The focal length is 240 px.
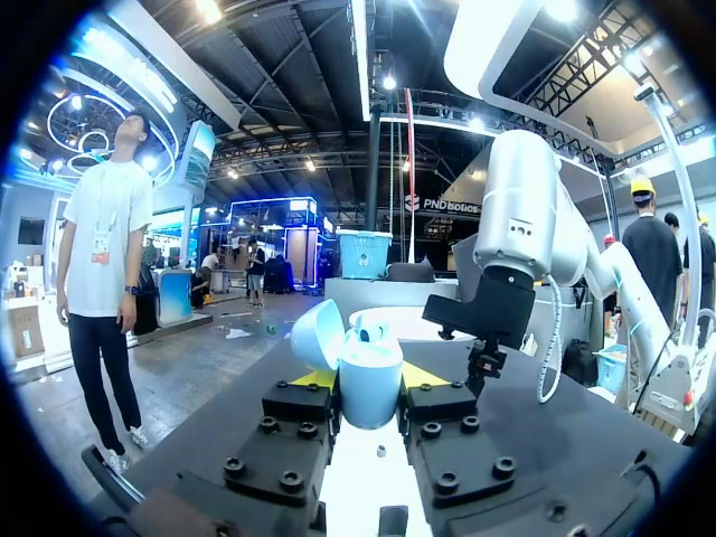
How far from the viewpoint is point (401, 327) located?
36.22 inches

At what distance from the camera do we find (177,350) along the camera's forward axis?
5.440ft

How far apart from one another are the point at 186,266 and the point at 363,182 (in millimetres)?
5146

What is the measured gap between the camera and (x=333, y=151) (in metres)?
5.76

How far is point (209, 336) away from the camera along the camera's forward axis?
89.45 inches

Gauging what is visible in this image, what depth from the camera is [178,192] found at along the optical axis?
242.1 centimetres

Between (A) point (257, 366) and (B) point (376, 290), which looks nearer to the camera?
(A) point (257, 366)

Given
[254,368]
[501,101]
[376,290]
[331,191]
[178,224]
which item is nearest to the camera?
[254,368]

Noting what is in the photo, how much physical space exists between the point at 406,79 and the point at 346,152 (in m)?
3.65

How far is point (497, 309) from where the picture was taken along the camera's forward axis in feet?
0.66

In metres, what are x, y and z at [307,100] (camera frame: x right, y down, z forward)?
(-1.457, -4.108, 4.319)

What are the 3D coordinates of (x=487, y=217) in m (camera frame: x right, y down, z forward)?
(0.130, -0.062, 0.231)

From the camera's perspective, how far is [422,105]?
8.508 feet

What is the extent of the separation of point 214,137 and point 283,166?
148.96 inches

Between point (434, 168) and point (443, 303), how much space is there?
20.999 ft

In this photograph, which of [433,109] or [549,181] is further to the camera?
[433,109]

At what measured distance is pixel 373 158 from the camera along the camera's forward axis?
288.0 centimetres

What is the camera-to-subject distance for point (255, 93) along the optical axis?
157.99 inches

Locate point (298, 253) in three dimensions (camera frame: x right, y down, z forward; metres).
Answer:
(-1.662, -0.484, 5.370)

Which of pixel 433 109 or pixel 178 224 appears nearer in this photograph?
pixel 433 109

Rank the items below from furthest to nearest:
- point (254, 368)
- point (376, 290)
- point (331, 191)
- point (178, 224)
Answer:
1. point (331, 191)
2. point (178, 224)
3. point (376, 290)
4. point (254, 368)

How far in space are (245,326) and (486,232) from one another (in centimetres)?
333.7

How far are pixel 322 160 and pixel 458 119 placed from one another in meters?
4.43
